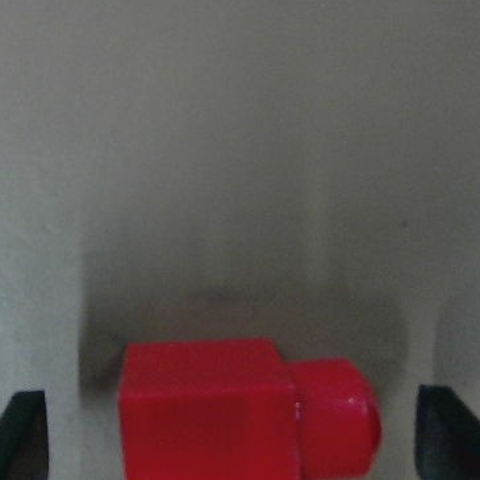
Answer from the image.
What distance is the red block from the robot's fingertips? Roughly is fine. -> Approximately 4 centimetres.
